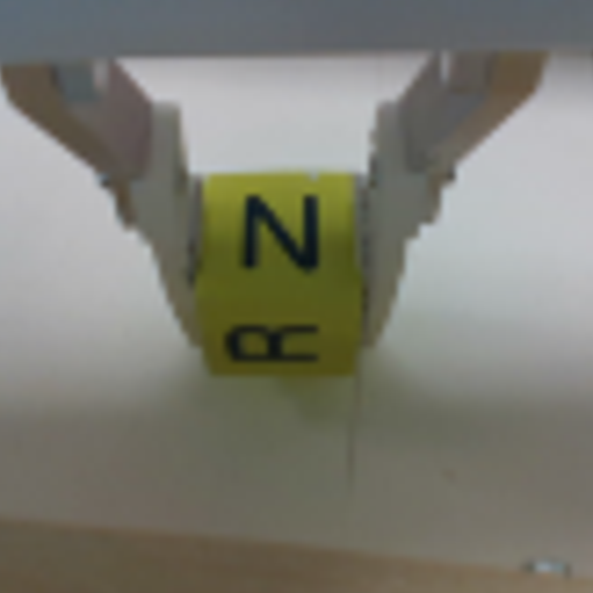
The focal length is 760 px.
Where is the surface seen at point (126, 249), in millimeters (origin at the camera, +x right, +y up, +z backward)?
(-49, 14, -219)

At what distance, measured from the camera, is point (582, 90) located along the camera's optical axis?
0.26m

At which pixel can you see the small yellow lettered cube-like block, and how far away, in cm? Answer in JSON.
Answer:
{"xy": [278, 271], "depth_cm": 18.4}

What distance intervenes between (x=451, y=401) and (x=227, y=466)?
2.31 inches

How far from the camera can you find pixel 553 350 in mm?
201

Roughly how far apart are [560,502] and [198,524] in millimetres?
85

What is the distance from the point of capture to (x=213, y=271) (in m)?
0.18

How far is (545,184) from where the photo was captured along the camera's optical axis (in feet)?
0.76

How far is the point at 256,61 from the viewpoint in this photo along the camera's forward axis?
263 millimetres

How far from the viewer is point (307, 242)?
18.5 cm

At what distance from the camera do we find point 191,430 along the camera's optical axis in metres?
0.19

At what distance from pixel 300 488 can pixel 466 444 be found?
0.04 meters

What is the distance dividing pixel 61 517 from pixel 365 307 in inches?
3.51

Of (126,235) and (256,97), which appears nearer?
(126,235)

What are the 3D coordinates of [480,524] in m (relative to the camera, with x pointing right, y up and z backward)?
(0.043, -0.053, -0.177)

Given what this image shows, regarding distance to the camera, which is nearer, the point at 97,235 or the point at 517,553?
the point at 517,553

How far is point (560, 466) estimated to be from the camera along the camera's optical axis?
0.18 meters

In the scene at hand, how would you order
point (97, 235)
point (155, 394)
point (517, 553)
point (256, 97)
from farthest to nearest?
1. point (256, 97)
2. point (97, 235)
3. point (155, 394)
4. point (517, 553)
